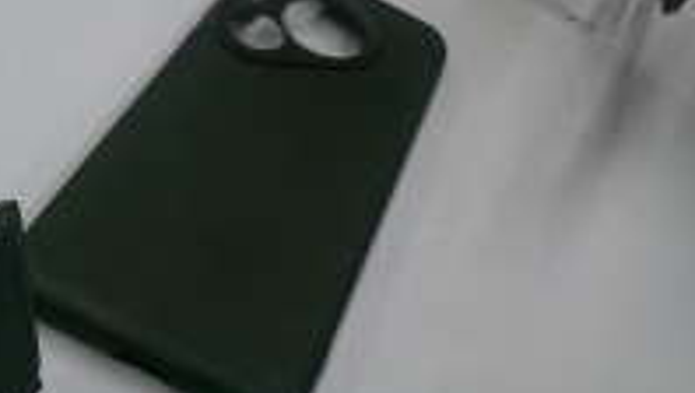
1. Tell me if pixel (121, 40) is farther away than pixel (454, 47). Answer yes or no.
No
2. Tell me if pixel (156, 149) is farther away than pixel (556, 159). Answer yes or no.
No
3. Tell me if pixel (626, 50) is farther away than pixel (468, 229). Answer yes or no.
Yes
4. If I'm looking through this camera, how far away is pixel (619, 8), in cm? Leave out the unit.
34.9
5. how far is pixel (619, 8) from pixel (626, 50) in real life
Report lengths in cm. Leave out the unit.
3.0
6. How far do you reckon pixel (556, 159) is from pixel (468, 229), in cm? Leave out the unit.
5.5
